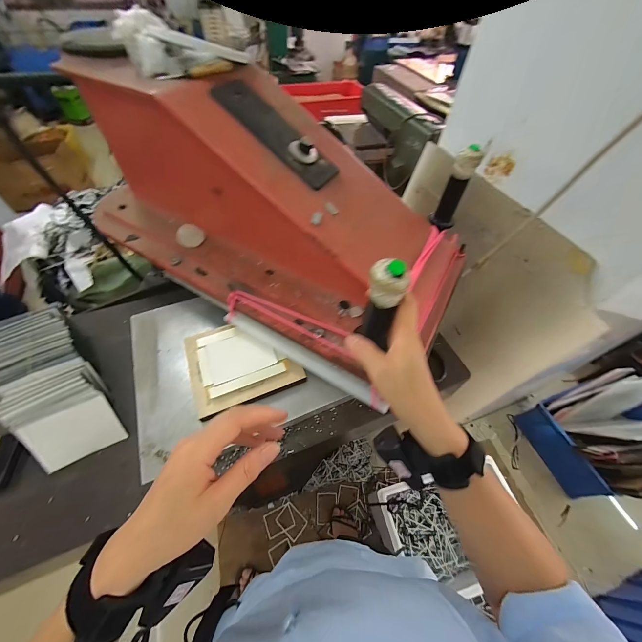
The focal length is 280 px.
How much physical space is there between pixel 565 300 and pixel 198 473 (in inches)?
26.78

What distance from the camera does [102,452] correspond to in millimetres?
432

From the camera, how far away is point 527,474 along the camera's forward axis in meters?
1.39

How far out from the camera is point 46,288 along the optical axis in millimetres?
1012

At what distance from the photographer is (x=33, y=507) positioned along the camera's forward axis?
1.260ft

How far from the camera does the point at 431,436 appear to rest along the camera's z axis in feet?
0.85

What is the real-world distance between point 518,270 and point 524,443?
1271 mm

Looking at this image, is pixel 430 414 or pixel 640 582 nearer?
pixel 430 414

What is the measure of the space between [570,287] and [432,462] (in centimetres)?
48.8

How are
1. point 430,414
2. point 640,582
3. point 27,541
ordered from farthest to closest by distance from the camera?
point 640,582
point 27,541
point 430,414

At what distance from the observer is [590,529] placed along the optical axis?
119.8 cm

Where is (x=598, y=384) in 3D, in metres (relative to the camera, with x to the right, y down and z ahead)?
(1.179, 0.268, 1.184)

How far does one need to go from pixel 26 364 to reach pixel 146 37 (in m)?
0.50

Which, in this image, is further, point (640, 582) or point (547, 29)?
point (640, 582)

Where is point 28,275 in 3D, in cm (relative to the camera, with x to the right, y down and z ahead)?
(-112.0, -17.3, 106.4)

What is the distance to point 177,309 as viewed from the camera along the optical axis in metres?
0.57

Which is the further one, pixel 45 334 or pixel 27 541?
pixel 45 334

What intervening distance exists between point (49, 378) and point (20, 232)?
0.87m

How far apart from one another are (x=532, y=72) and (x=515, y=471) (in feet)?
5.11

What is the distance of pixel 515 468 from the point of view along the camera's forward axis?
53.43 inches

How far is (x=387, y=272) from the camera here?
265 millimetres

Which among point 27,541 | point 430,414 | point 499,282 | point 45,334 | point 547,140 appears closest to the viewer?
point 430,414

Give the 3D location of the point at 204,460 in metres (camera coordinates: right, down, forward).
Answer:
(-0.088, 0.107, 0.212)
